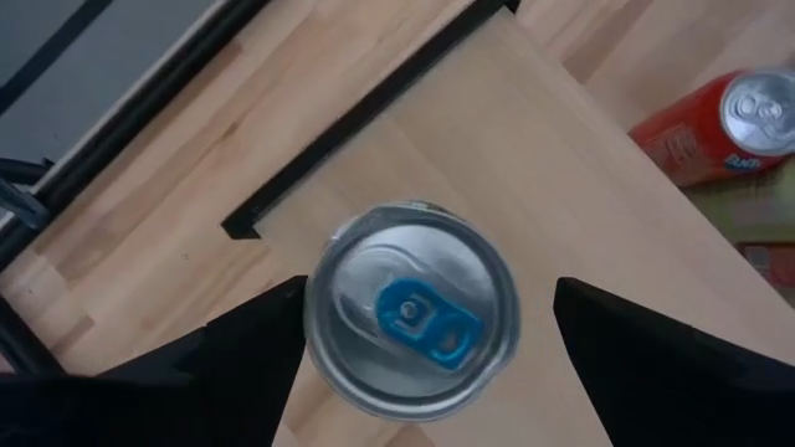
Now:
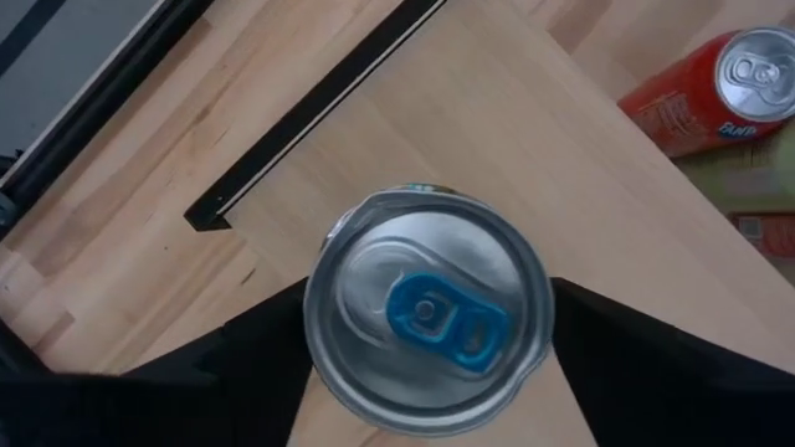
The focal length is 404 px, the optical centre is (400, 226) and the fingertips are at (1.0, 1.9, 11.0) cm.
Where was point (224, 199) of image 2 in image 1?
[258, 210]
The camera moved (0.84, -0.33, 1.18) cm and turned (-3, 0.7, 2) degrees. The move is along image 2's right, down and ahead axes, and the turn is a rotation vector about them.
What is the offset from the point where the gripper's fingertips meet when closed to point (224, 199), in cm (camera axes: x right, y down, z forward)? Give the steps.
Match in image 1: (258, 210)
Lens distortion: small
With the camera's turn undone = (258, 210) rotated by (3, -0.7, -2) degrees = (251, 194)
Parallax in x = 251 - 224 = 27 px
Pixels from centre = 251 - 400 = -149 px
Depth = (focal length × move right - pixels from centre × move ahead) / parallax = (404 × 0.84 - (-149) × 1.18) / 27 = (339.36 - (-175.82)) / 27 = 515.18 / 27 = 19.1 cm
Right of the camera = (x - centre x) × depth / focal length = (224 - 400) × 19.1 / 404 = -8.3 cm
Down from the camera = (y - centre y) × depth / focal length = (199 - 226) × 19.1 / 404 = -1.3 cm
Offset = (right, down, depth) - fingertips = (-8.3, -1.3, 19.1) - (1.0, 1.9, 11.0) = (-9.3, -3.2, 8.1) cm
Would the fingertips close on that exact spot? no
